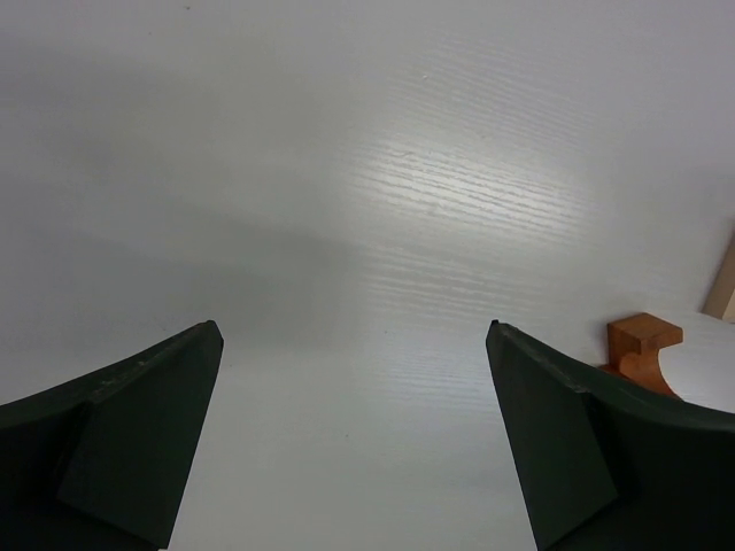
1. I need to know which of the surface at (612, 517) and the surface at (668, 109) is farther from the camera.
the surface at (668, 109)
2. How far does the surface at (497, 161) lie from the point of view of this shot (inches)?
9.9 inches
3. Find the real distance, not the image one, between the surface at (354, 289) and the surface at (180, 184). Measure in inches.
4.2 inches
4. Is the surface at (180, 184) less than 5.2 inches from the camera?
nope
5. What's the z-distance of the surface at (354, 289) from the camera (inches)?
10.0 inches
